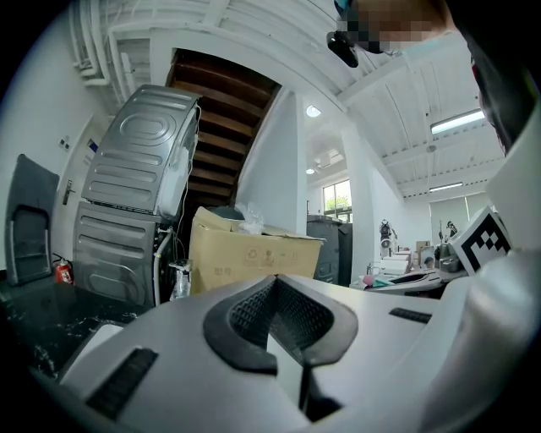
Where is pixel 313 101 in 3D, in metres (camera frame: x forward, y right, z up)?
(1.149, 0.479, 1.314)

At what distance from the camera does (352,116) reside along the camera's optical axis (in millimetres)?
1358

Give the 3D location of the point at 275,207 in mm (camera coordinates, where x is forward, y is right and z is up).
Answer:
(1096, 29, 58)

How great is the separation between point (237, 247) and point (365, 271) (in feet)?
4.41

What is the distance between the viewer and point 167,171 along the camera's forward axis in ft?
1.74

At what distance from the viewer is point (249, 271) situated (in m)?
0.41

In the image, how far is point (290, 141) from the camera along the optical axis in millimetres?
1058

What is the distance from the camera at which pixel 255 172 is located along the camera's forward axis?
168.1 cm

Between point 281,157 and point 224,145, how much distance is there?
2.813ft

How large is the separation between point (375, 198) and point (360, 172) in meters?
0.35

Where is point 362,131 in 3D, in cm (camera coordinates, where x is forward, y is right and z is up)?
(142.9, 131.3, 120.6)

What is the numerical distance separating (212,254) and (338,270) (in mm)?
1272

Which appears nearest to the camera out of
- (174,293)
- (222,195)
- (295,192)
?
(174,293)

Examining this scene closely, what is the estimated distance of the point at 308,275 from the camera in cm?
54.7

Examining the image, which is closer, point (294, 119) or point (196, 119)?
point (196, 119)

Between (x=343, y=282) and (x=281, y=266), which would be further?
(x=343, y=282)

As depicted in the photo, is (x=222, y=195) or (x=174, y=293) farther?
(x=222, y=195)

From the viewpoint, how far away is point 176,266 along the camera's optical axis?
10.79 inches

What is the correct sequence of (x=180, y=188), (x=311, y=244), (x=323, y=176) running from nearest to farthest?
(x=311, y=244) < (x=180, y=188) < (x=323, y=176)

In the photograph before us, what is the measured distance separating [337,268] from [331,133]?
245.4cm

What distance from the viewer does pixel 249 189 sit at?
5.777 ft

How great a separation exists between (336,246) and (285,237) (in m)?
0.98

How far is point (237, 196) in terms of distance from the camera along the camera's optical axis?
224.3 cm
